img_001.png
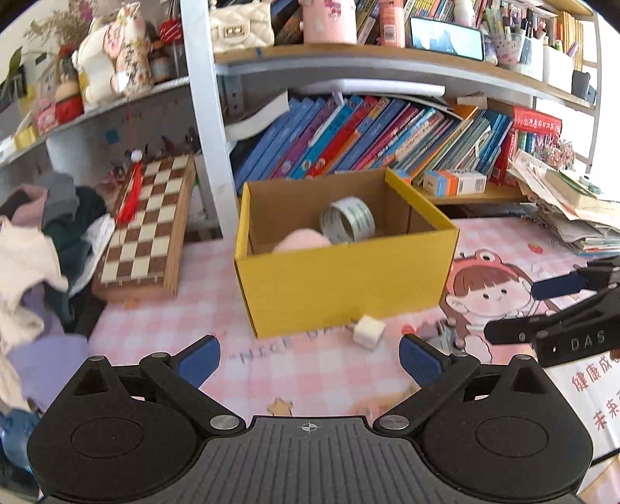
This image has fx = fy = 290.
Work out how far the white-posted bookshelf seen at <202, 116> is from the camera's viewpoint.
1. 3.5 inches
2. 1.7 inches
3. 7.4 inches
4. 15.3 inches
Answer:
4.
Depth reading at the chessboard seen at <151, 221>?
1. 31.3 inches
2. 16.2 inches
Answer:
2.
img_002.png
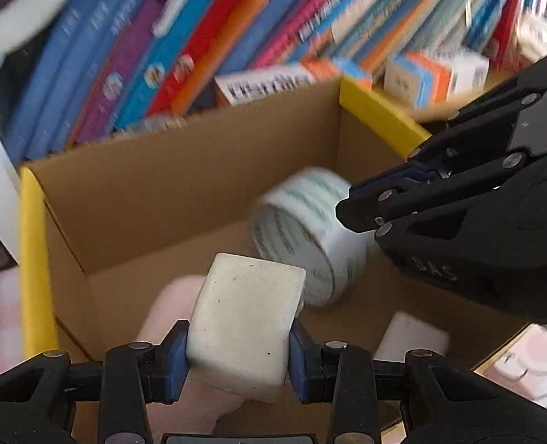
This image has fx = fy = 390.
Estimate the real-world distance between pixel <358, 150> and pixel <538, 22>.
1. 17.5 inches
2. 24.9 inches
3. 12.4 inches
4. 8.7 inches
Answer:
1.
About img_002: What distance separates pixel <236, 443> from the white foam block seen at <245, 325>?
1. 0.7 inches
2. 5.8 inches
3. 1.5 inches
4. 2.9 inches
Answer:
4.
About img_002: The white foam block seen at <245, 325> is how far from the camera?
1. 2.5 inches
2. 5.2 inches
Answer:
2.
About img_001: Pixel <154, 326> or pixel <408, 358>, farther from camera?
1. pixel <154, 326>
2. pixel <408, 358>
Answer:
1.
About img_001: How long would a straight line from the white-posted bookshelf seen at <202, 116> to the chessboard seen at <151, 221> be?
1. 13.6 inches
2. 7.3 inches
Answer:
2.
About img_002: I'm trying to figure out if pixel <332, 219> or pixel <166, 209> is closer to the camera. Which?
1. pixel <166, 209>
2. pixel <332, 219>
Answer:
2.
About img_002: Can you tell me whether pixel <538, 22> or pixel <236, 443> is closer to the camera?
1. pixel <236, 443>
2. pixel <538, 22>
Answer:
1.
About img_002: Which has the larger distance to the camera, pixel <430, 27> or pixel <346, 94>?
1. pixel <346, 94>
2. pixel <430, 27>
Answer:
2.
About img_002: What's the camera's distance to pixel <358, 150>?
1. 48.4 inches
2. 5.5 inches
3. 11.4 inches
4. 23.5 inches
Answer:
3.
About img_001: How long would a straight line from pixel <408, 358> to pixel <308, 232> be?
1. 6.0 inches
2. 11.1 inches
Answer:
2.
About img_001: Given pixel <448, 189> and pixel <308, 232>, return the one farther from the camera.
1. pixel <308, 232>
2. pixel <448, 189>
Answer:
2.
